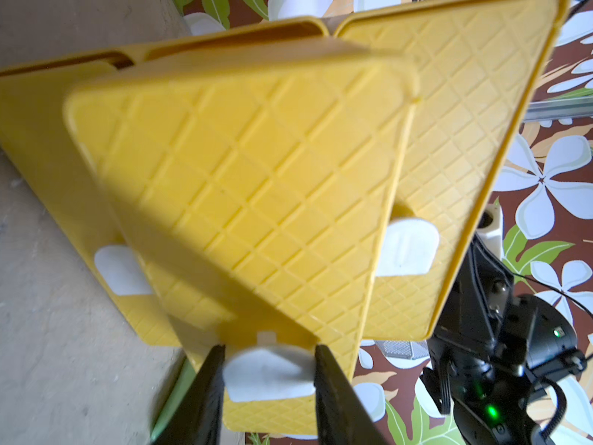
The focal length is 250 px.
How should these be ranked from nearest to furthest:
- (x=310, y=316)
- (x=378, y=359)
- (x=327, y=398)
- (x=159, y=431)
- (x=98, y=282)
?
(x=327, y=398) → (x=310, y=316) → (x=98, y=282) → (x=159, y=431) → (x=378, y=359)

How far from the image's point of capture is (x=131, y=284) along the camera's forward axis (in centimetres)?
13.6

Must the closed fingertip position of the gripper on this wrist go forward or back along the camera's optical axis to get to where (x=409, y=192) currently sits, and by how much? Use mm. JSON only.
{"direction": "forward", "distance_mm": 26}

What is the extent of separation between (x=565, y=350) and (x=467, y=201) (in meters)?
0.246

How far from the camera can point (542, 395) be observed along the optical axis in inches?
10.24

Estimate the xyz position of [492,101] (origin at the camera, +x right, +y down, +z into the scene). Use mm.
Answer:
(73, -43, 101)

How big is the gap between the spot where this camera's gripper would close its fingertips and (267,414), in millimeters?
53

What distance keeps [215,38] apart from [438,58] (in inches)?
3.08

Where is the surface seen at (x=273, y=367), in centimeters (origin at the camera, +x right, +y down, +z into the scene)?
(-0.9, 4.9, 9.1)

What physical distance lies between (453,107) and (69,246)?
205 mm

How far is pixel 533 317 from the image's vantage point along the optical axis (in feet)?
0.725

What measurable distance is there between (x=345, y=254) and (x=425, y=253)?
73 mm

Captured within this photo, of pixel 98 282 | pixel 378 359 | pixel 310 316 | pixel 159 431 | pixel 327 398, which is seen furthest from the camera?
pixel 378 359

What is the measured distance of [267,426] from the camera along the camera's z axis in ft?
0.439

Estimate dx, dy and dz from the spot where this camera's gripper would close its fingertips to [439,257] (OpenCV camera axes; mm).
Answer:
(88, -31, 52)

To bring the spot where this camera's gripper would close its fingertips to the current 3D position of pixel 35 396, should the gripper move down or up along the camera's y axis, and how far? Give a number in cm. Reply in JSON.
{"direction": "down", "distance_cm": 3.5}

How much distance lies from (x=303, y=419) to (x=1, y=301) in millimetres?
154

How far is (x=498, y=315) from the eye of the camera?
0.208 meters

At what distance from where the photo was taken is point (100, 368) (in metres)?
0.156

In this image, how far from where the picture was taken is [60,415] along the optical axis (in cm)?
12.8

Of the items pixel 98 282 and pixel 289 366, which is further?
pixel 98 282

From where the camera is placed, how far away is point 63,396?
0.425 ft

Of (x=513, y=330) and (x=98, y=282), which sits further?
(x=513, y=330)

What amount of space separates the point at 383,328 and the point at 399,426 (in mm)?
538

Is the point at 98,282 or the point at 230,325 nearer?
the point at 230,325

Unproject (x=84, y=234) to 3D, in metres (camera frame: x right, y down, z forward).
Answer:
(-0.113, 0.006, 0.121)

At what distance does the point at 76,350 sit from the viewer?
138 millimetres
